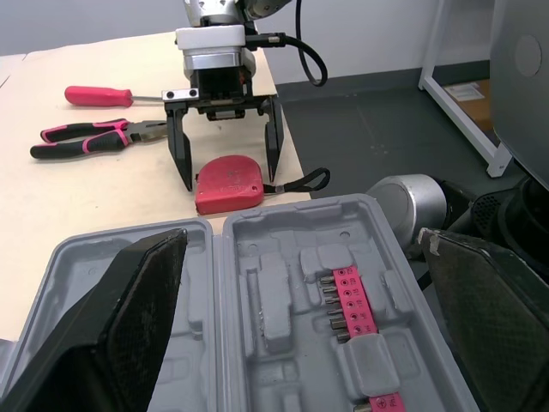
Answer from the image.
Operator: What depth does the camera see the surface at 517,370 at? In metres, please. Leave out the unit.
Robot: 0.063
Operator: What depth does the camera see the surface at 29,57 at? In metres, please. Leave out the unit.
Robot: 0.557
Operator: What depth does the camera see the surface at 145,266 at? In metres, please. Leave out the unit.
Robot: 0.071
Operator: What depth does the camera see the surface at 43,239 at? In metres, please. Leave out the unit.
Robot: 0.284
Operator: What depth does the camera see the surface at 28,349 at? In metres, please. Leave out the unit.
Robot: 0.198
Operator: What depth does the camera see the surface at 370,363 at? In metres, please. Leave out the unit.
Robot: 0.180
Operator: Tell me how far into the scene the surface at 392,218 sits, measured from the camera. In metres, please. Leave out the unit.
Robot: 0.374
